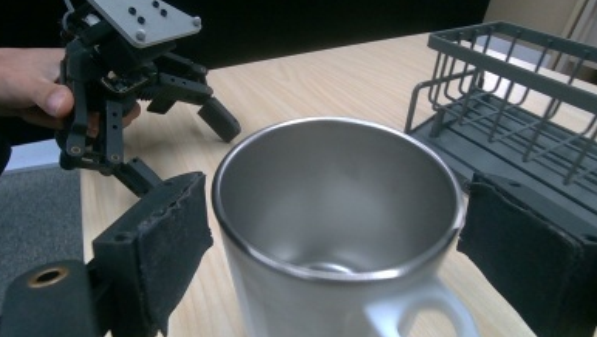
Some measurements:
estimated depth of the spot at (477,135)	0.292m
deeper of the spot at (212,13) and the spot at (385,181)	the spot at (212,13)
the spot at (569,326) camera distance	0.067m
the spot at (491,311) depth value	0.191m
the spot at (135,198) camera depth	0.263m
